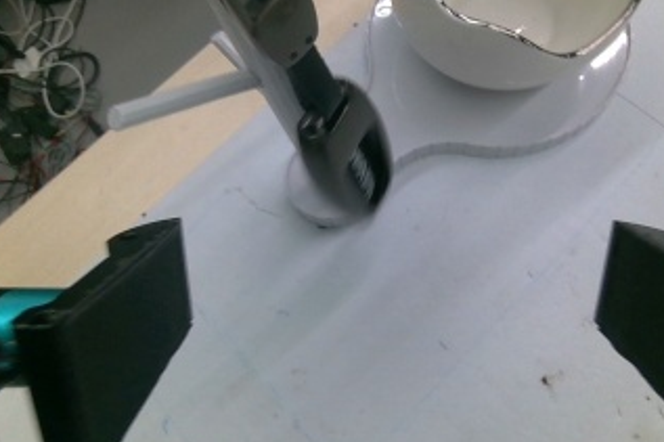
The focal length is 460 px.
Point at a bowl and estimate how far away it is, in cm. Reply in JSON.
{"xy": [530, 15], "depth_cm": 29.5}
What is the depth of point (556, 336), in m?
0.250
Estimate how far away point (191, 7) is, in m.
1.179
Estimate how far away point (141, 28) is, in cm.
117.5
